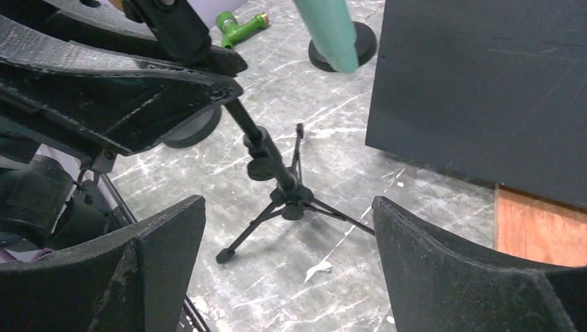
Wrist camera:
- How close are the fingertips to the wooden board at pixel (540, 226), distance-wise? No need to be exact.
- Distance is 27 cm.
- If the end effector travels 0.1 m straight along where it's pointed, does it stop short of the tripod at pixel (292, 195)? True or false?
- False.
